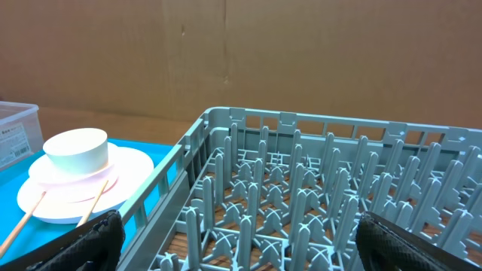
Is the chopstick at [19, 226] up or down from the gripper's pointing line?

Down

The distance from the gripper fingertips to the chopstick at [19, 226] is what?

Roughly 0.324 meters

